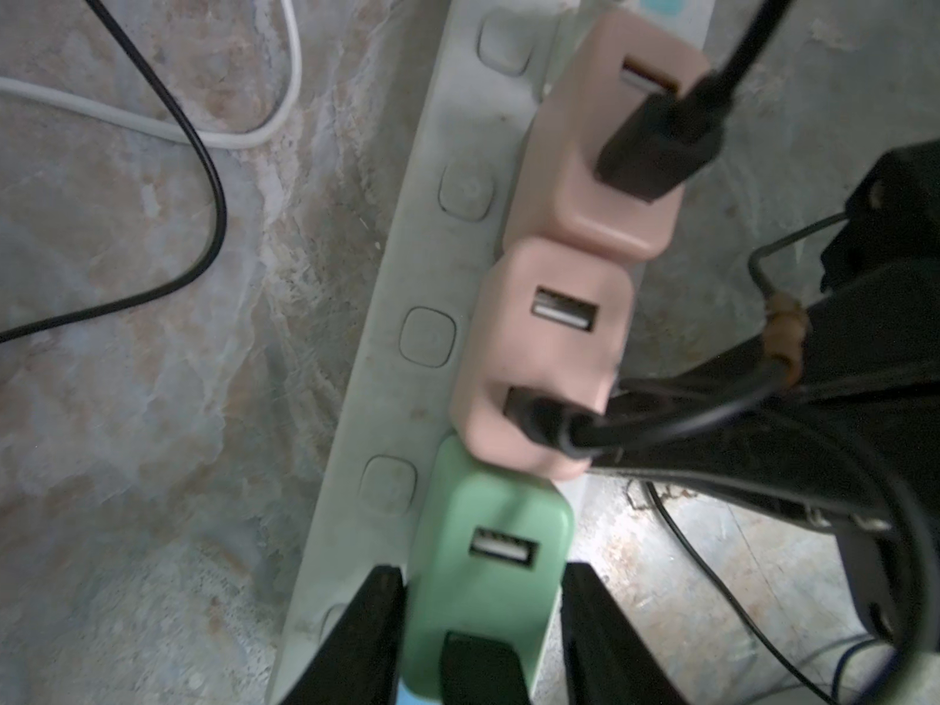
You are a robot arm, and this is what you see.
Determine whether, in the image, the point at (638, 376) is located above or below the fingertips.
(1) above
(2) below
(1) above
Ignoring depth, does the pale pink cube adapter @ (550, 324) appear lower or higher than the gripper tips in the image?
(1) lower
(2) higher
(2) higher
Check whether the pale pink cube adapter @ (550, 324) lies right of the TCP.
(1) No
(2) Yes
(2) Yes
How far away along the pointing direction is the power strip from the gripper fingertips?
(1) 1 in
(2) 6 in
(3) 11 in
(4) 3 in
(4) 3 in
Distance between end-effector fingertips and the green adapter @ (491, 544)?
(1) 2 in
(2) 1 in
(2) 1 in
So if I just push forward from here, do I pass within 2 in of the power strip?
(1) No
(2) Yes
(1) No
